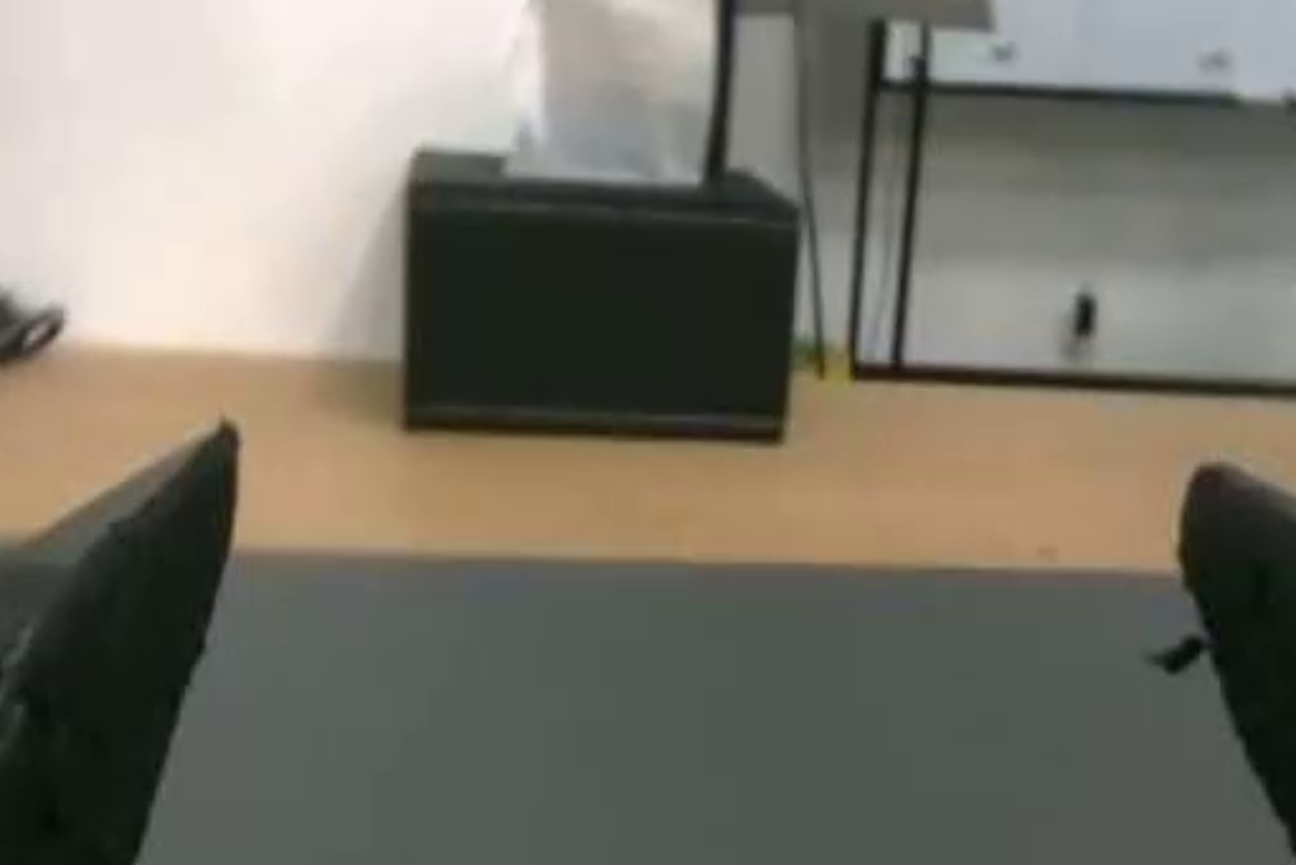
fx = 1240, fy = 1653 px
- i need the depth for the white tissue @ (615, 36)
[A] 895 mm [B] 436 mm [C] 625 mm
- C
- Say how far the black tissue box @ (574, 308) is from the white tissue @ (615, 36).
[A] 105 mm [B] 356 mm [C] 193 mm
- A
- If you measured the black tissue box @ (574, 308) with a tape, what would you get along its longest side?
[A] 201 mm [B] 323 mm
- A
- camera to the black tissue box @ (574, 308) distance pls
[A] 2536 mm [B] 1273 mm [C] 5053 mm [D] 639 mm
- D
